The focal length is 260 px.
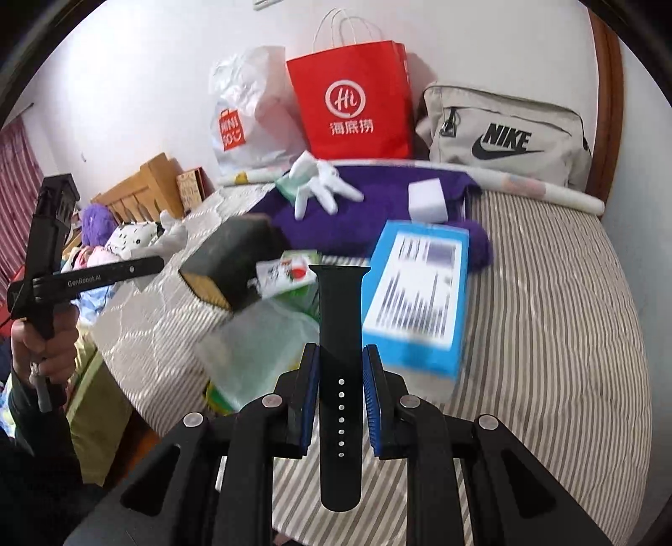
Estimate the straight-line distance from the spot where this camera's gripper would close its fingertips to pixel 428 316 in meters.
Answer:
0.08

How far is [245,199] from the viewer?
52.8 cm

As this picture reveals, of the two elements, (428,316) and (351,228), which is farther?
(351,228)

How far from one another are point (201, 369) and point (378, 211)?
0.32 metres

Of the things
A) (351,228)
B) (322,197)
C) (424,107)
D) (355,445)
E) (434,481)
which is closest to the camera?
(434,481)

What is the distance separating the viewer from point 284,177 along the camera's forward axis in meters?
0.43

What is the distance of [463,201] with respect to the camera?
1.140 ft

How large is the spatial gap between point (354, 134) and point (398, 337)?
467 millimetres

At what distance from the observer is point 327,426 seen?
0.10m

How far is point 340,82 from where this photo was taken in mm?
396

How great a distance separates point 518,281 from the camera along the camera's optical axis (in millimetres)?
251

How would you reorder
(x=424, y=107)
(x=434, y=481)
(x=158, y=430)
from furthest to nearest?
(x=424, y=107), (x=158, y=430), (x=434, y=481)

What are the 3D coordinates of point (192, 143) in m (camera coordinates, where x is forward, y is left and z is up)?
(0.745, 0.556, 0.533)

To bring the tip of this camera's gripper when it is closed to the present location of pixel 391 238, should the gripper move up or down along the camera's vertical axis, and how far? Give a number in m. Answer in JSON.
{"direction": "up", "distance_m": 0.082}

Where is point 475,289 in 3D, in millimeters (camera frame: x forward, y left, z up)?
(257, -147, -4)

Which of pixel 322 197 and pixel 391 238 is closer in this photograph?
pixel 391 238

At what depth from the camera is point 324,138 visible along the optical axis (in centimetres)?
51.2

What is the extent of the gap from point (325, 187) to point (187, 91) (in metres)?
0.73

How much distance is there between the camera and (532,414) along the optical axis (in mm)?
155

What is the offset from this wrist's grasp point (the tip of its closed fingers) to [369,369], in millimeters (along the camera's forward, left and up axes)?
(-33, -10, 4)

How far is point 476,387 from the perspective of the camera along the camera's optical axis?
0.613 ft

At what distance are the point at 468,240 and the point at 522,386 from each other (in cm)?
14.7

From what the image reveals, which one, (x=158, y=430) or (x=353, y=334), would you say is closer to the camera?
(x=353, y=334)

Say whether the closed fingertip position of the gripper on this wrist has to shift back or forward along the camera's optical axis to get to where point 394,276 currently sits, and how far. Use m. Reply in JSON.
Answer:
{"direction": "forward", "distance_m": 0.080}

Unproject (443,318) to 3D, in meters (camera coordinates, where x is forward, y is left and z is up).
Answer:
(0.173, -0.073, -0.023)

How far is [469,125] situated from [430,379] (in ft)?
1.43

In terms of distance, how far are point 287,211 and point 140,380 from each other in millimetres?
356
